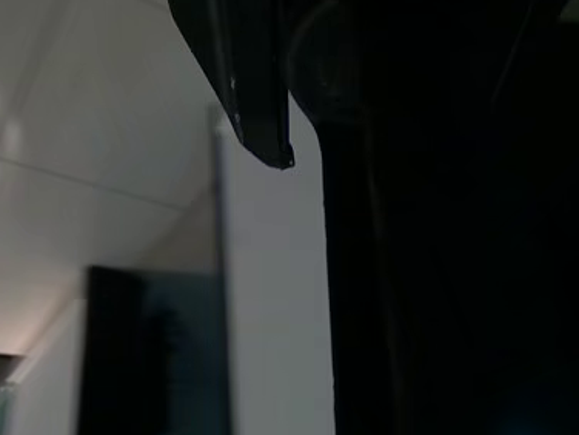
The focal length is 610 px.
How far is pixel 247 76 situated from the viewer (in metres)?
0.075

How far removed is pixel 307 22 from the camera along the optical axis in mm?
69

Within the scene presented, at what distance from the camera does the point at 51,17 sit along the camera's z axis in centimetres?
92.5

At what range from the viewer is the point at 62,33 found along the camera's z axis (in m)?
0.945

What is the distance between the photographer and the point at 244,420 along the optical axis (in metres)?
0.769

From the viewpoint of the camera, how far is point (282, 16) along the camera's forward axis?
0.220 ft

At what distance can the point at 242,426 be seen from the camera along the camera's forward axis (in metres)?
0.769

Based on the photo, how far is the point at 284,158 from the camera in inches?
3.87

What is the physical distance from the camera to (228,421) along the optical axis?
799 millimetres

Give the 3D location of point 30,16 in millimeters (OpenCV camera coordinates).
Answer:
(-387, -299, 918)
